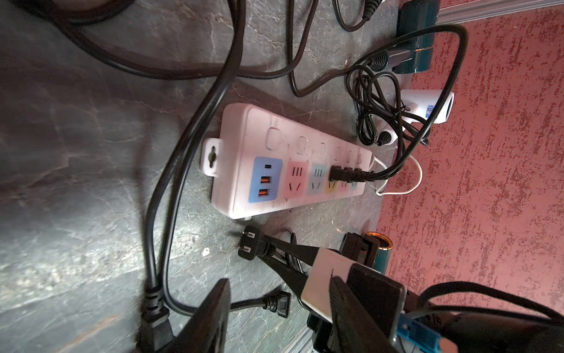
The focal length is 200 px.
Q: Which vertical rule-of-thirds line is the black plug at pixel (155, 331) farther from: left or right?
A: Right
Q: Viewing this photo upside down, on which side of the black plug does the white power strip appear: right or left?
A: Left
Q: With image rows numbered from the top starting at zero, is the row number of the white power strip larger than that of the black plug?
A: No
